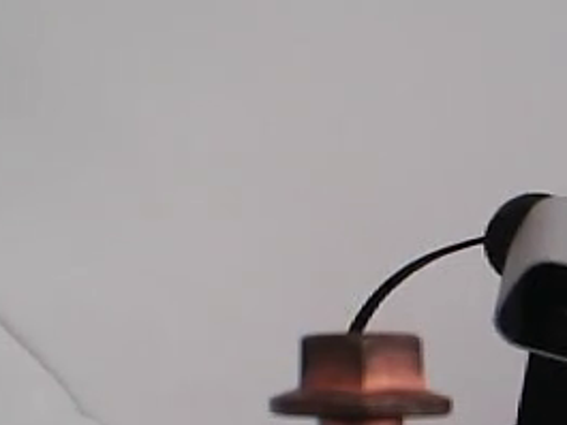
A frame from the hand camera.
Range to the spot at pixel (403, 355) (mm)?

Roughly 114mm.

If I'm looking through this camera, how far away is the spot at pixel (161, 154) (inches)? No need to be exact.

Depth: 28in.

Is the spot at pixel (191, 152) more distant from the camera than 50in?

no

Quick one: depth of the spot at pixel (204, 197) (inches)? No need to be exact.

Around 28in.

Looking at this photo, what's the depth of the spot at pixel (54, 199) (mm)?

Estimated at 734mm.

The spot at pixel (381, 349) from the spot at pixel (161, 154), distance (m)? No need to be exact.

About 0.61m, straight-line.

